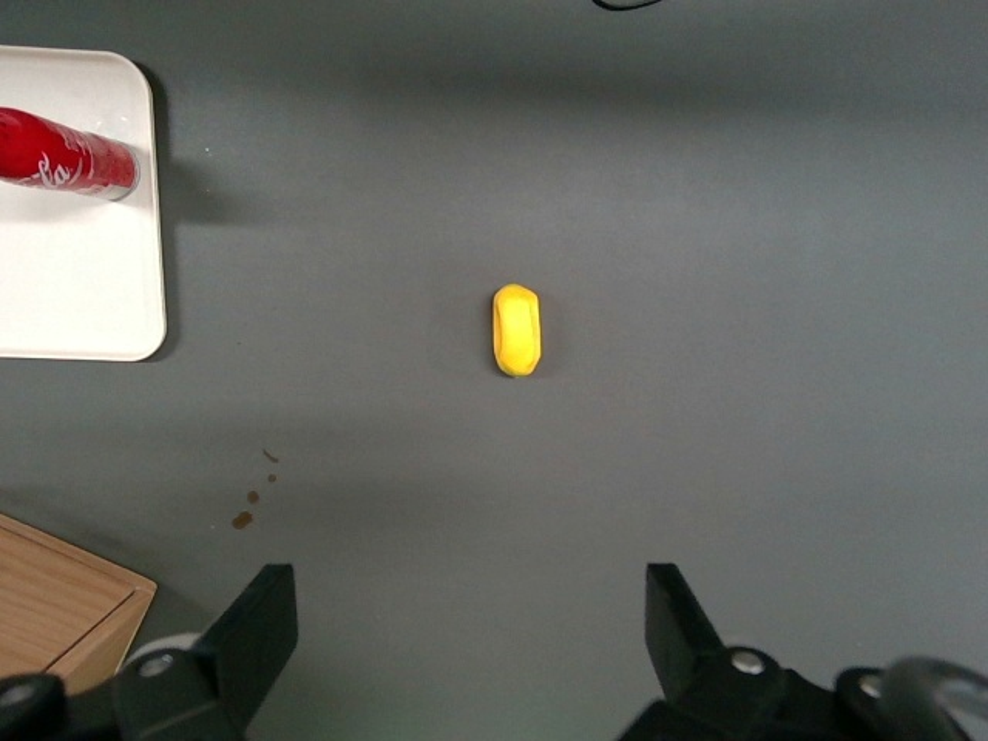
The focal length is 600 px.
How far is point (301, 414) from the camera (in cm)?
57.0
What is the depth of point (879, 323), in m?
0.579
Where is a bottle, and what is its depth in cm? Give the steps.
Pixel: (70, 155)
Opposite edges: (57, 188), (72, 129)
Apparent span = √((72 − 57)² + (188 − 129)²) = 61 px
Real span ≈ 4.8 cm
Distance = focal length × real span ÷ apparent span = 600 × 4.8 ÷ 61 = 47.2 cm
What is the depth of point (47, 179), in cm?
43.4
